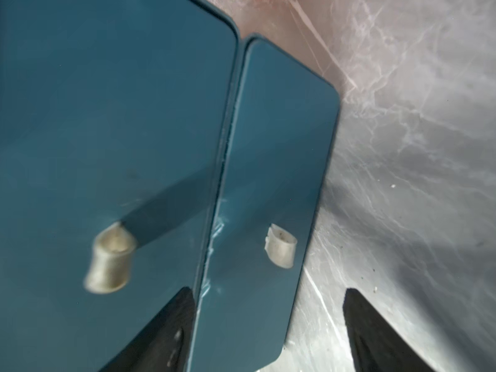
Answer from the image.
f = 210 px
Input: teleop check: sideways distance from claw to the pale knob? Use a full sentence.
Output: To line the gripper up with the pale knob, it needs to move 0.5 centimeters to the right.
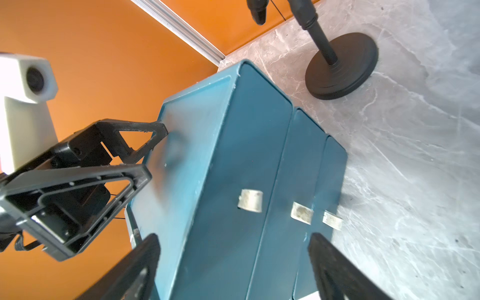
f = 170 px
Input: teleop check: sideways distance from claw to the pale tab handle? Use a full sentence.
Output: To line the gripper up with the pale tab handle, it needs to move 1.0 centimeters to the right.
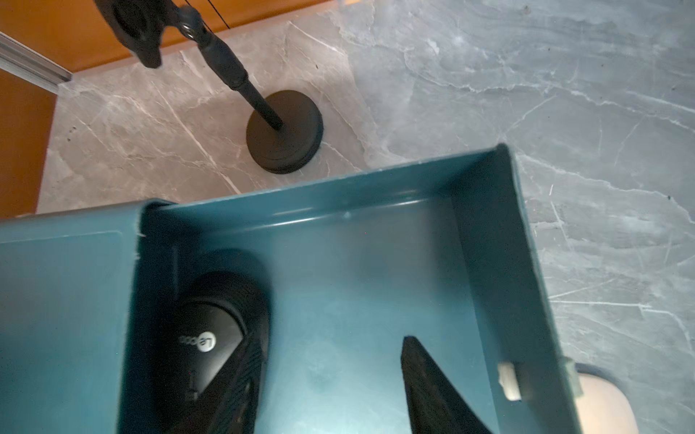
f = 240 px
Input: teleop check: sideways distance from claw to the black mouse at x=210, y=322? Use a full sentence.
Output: To line the gripper up with the black mouse at x=210, y=322, it needs to move 7.2 centimeters to the left.
